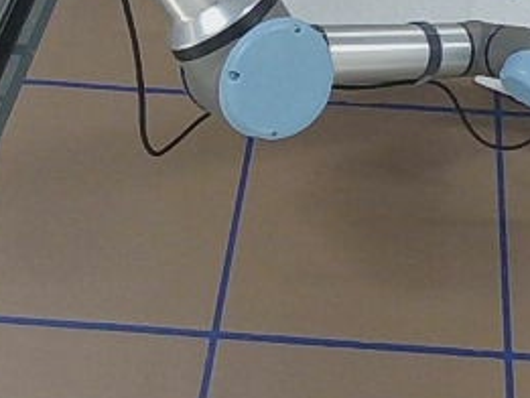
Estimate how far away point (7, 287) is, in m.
1.06
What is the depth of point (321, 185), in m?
1.16
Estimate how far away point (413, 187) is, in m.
1.15
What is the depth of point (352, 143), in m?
1.20
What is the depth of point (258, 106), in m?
0.69
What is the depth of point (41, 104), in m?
1.24
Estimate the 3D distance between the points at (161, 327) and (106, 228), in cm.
18.5
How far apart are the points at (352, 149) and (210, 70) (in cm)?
52.9
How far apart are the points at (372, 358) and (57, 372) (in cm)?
41.7
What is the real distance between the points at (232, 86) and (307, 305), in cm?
47.6
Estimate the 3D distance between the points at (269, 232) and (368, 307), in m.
0.19
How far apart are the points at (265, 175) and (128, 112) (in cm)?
26.4
